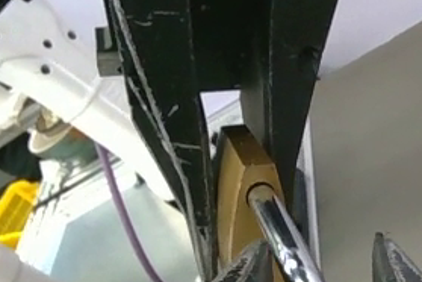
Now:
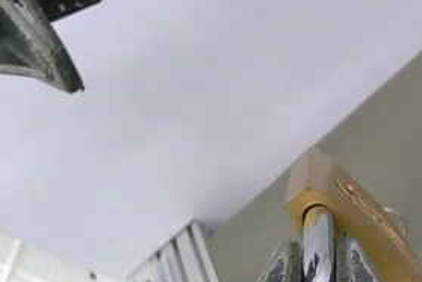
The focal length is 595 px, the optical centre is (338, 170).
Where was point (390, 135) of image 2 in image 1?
out of view
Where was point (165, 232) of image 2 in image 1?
hidden
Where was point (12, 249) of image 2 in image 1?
[94, 73]
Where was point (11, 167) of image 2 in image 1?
out of view
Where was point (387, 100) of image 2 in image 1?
out of view
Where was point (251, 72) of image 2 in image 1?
out of view
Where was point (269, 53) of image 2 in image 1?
out of view
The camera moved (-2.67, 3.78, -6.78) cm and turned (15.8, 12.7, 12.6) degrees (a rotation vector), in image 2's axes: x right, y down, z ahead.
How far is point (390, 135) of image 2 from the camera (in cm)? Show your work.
Match in image 1: out of view, so can't triangulate
Depth ≈ 75.0 cm
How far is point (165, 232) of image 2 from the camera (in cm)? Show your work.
Match in image 1: hidden, so can't triangulate
Depth ≈ 86.5 cm
